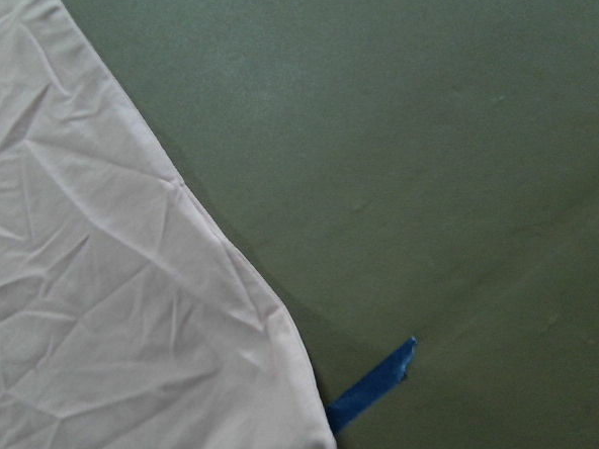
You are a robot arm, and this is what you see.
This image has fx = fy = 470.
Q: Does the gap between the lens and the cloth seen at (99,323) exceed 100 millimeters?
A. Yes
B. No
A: A
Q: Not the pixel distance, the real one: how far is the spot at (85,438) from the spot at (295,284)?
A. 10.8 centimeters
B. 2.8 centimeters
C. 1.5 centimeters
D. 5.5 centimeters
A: A
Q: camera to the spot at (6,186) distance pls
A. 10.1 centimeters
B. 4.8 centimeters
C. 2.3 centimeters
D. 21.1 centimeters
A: D
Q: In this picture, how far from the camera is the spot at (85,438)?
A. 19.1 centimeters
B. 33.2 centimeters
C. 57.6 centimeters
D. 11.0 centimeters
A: A
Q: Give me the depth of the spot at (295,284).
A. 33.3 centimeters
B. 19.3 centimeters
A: B
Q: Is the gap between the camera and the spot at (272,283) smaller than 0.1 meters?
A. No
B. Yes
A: A
